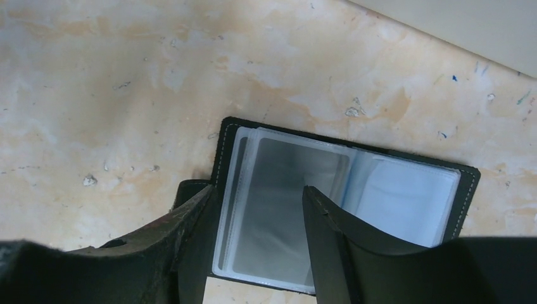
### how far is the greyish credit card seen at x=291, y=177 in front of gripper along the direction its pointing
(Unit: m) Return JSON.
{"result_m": 0.014}

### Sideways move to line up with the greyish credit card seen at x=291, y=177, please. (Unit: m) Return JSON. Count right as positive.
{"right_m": 0.018}

